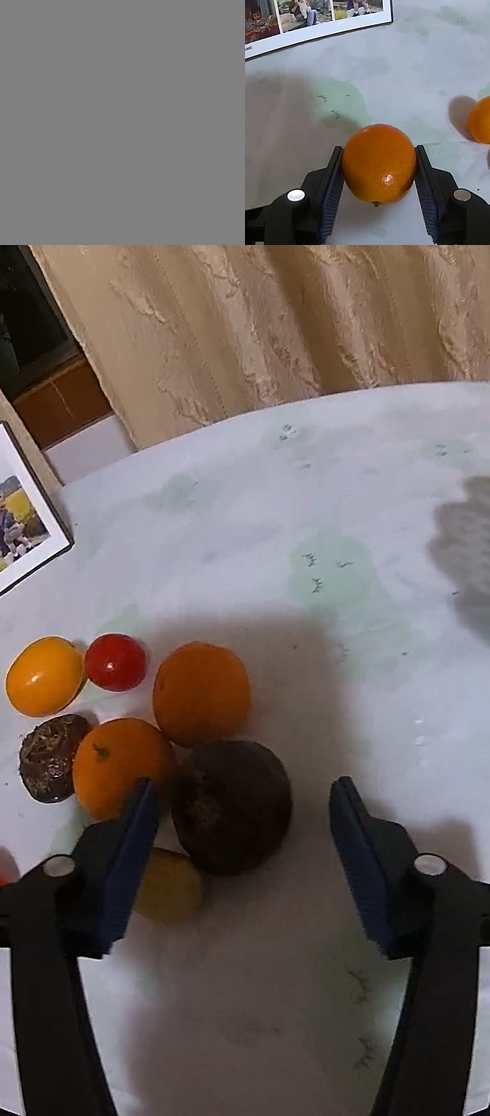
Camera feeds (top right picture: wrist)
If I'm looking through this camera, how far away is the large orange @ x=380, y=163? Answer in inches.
Around 3.8in.
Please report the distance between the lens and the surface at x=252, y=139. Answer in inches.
That's 6.8in.
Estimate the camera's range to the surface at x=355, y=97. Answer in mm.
204mm from the camera.
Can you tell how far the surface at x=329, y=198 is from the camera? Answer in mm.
Roughly 83mm.
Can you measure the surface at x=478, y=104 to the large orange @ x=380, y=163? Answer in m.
That's roughly 0.114m.
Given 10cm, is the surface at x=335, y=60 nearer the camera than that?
no
